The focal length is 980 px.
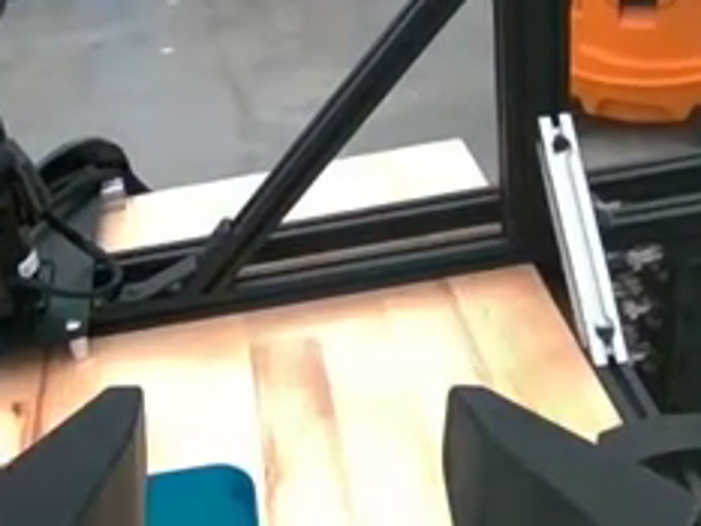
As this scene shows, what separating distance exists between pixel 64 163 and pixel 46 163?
0.051 ft

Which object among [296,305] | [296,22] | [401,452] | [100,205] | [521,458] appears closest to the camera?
[521,458]

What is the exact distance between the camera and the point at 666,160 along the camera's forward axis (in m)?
0.750

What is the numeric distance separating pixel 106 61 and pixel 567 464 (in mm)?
3493

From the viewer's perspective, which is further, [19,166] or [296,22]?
[296,22]

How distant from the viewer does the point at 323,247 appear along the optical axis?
0.708 metres

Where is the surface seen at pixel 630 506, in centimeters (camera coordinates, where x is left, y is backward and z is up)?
(-2.1, -7.8, -1.9)

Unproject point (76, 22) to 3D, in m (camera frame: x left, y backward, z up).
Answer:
(1.089, -3.752, 0.954)

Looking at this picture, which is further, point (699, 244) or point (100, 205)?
point (100, 205)

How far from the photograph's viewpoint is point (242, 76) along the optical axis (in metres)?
3.148

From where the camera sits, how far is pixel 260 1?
370.3cm

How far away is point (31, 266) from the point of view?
2.145 feet

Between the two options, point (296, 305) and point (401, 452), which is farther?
point (296, 305)

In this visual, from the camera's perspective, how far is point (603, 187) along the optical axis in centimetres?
72.7

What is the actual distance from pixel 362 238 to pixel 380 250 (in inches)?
0.79

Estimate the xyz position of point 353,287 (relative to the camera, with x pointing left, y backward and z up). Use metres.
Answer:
(0.001, -0.680, -0.017)

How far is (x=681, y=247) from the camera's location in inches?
27.48

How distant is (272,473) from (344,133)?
217 mm

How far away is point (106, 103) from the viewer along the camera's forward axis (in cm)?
308.4

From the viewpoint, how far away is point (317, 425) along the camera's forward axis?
1.903ft

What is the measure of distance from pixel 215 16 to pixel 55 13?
0.756 meters

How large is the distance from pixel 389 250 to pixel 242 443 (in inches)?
7.53

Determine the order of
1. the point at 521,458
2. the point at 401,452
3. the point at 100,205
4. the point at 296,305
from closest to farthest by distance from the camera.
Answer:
the point at 521,458 < the point at 401,452 < the point at 296,305 < the point at 100,205
